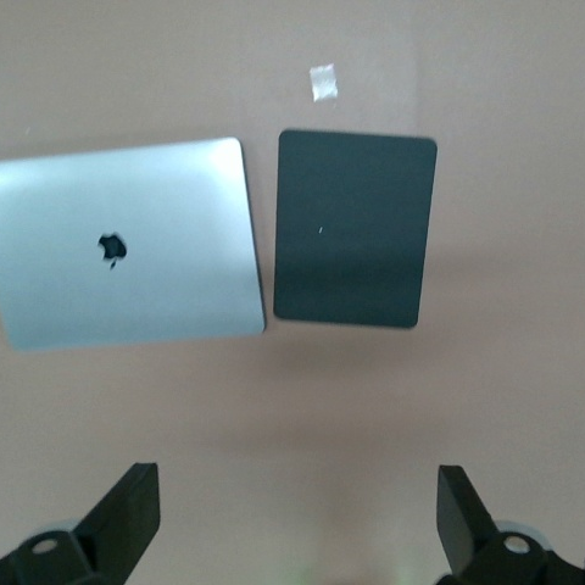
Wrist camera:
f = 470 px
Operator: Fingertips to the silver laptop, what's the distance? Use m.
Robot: 0.428
